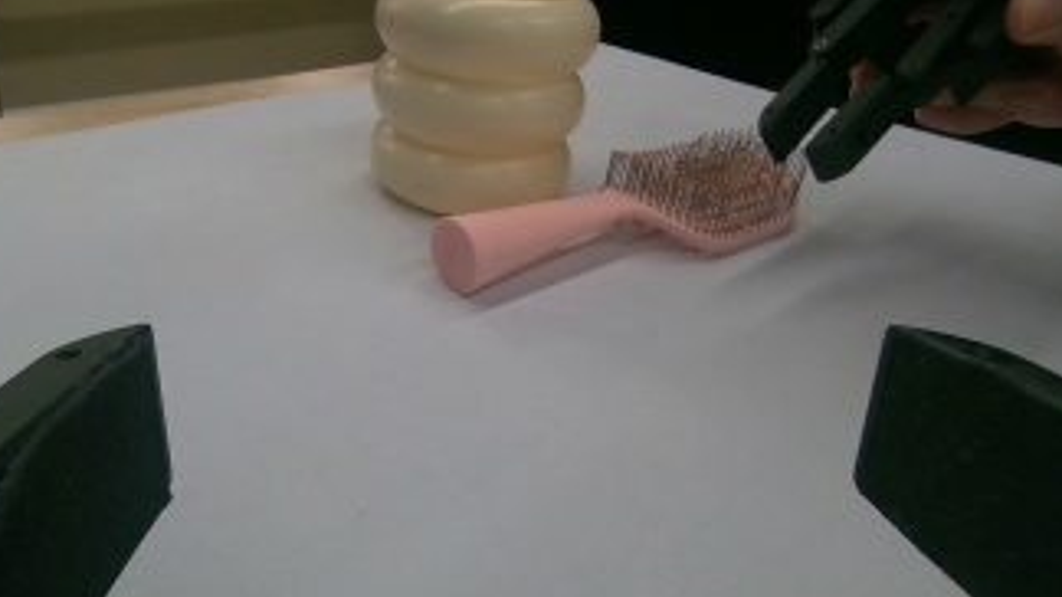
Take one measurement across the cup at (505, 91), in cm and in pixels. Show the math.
True size ≈ 9.8 cm
Edge pixels: (371, 86), (584, 95)
Apparent size = √((584 - 371)² + (95 - 86)²) = 213 px
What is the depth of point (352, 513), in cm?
19.0
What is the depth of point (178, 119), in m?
0.426
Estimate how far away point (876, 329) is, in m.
0.298
